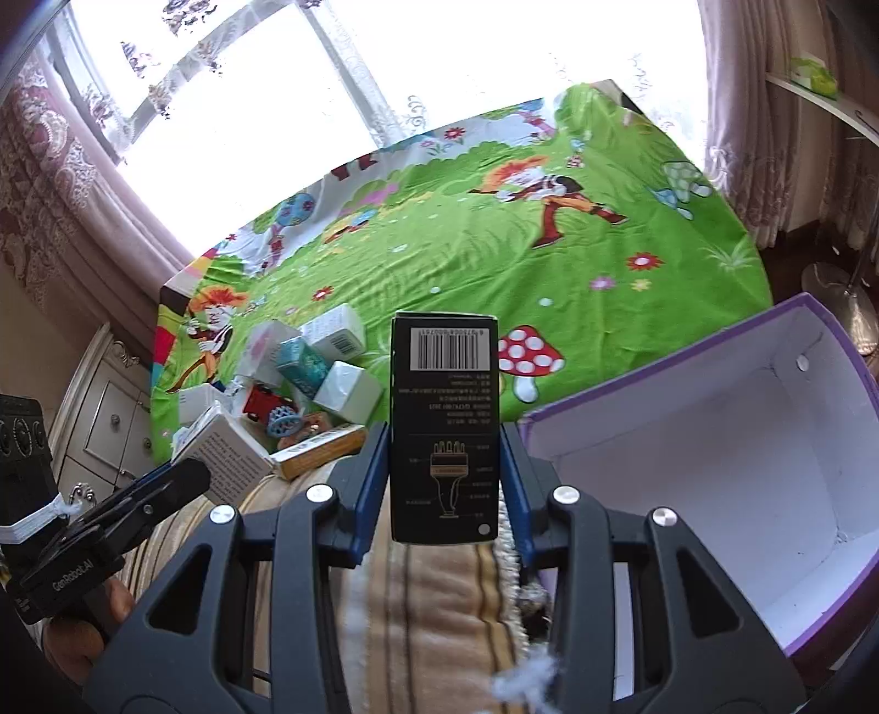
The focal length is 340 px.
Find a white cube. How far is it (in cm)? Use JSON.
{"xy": [349, 392], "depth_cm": 26.6}
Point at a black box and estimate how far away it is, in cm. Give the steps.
Position in the image: (444, 363)
Edges: (391, 428), (498, 428)
Span in pixels = 498 - 391 = 107 px
True span ≈ 3.6 cm
Depth = focal length · true span / span in pixels = 340 · 3.6 / 107 = 11.4 cm
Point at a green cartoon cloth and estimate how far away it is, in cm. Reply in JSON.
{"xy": [563, 219], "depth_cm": 35.6}
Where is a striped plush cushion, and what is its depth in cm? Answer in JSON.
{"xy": [428, 620], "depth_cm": 10.8}
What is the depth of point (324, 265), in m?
0.509
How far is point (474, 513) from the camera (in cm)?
10.6
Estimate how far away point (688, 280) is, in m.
0.240
